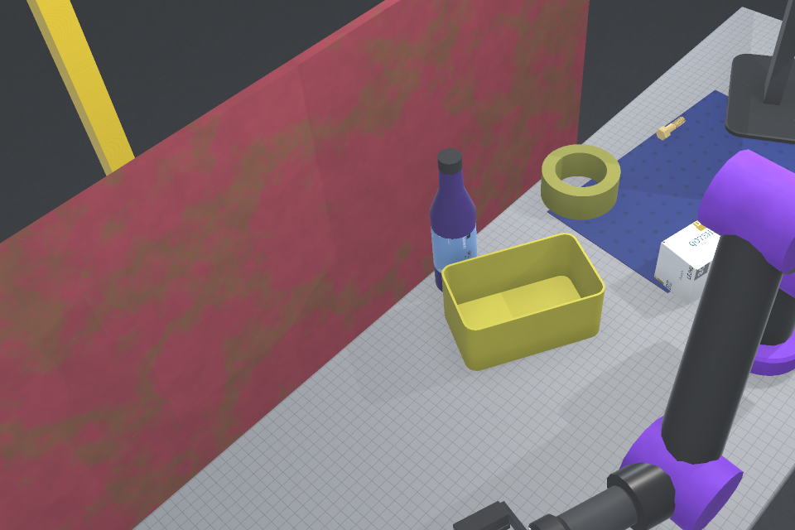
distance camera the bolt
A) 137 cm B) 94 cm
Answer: A
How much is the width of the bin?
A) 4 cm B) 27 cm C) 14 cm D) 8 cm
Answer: C
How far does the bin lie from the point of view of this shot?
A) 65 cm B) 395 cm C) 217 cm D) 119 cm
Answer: D
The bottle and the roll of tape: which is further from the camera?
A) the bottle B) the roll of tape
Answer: B
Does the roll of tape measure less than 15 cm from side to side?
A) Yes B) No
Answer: A
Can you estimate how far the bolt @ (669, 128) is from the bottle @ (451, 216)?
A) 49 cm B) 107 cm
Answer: A
